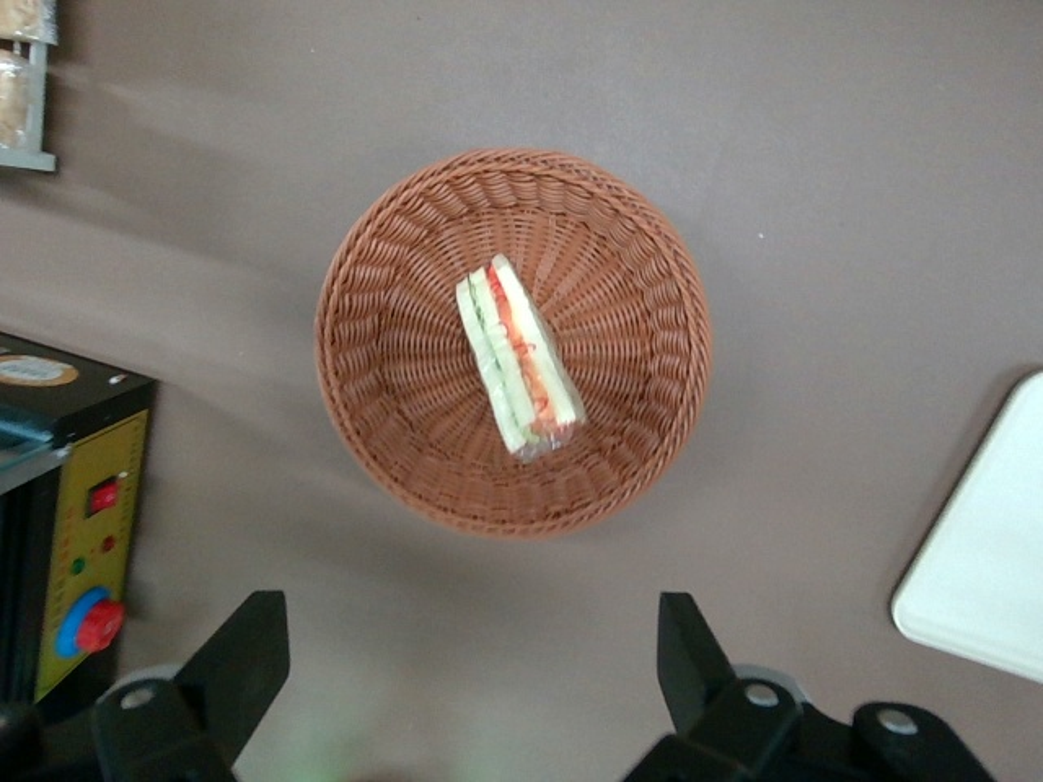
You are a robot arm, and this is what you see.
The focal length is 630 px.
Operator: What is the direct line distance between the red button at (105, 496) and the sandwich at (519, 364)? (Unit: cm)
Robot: My estimate is 35.8 centimeters.
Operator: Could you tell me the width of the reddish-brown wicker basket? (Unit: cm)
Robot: Best guess: 29.2 centimeters.
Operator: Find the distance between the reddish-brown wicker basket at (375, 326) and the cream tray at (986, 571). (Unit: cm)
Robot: The distance is about 56.8 centimeters.
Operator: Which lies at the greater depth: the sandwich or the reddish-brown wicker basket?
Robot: The reddish-brown wicker basket is further away.
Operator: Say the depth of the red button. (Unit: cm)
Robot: I'd say 50.5 centimeters.
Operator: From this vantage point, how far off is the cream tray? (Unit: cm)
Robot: Estimated at 55.3 centimeters.
